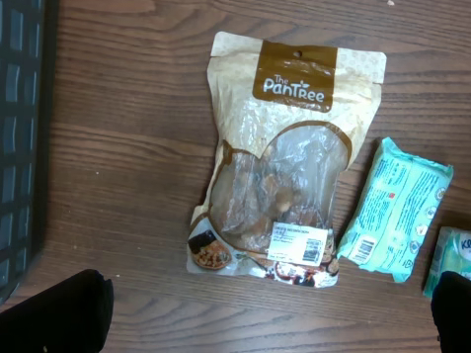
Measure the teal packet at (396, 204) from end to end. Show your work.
True size ≈ 12.0 cm
Endpoints: (369, 270), (418, 156)
Apparent size = √((418 - 369)² + (270 - 156)²) = 124 px
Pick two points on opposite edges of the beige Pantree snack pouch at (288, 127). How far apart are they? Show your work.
True size ≈ 21.6 cm
Endpoints: (269, 277), (299, 46)
Apparent size = √((299 - 269)² + (277 - 46)²) = 233 px
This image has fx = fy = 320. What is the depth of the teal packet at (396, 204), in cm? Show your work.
Depth = focal length · true size / apparent size = 320 · 12.0 / 124 = 31.0 cm
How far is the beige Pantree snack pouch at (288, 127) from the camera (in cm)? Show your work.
Depth = focal length · true size / apparent size = 320 · 21.6 / 233 = 29.7 cm
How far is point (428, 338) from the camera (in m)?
0.344
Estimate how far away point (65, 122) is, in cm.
30.5
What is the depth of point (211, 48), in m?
0.301
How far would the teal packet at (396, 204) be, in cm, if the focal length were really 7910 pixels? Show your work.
Depth = focal length · true size / apparent size = 7910 · 12.0 / 124 = 765.5 cm
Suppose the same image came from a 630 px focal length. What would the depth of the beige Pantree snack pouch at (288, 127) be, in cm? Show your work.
Depth = focal length · true size / apparent size = 630 · 21.6 / 233 = 58.4 cm
